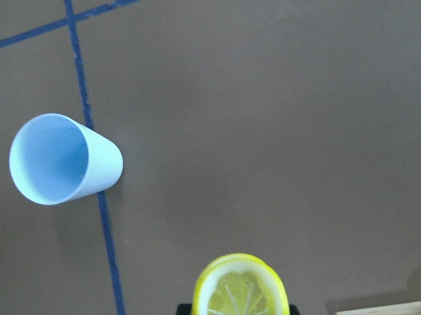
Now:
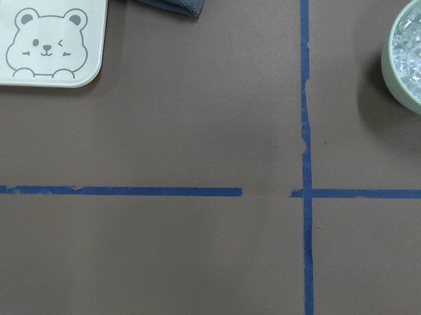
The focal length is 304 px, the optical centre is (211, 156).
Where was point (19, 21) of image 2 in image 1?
out of view
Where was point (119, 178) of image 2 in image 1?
out of view
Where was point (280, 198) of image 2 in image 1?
out of view
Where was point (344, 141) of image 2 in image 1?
out of view
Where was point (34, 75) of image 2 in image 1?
out of view
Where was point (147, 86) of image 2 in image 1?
out of view
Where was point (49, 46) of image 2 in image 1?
out of view
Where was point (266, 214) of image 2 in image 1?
out of view
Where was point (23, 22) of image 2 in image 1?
out of view
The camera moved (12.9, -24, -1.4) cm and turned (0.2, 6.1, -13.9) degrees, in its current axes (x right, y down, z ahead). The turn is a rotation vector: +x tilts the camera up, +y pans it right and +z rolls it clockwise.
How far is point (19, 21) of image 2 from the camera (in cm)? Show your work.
Same point in image 1: out of view, so can't triangulate
Depth ≈ 37.8 cm
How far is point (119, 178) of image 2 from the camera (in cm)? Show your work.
Same point in image 1: out of view, so can't triangulate
Depth ≈ 35.2 cm
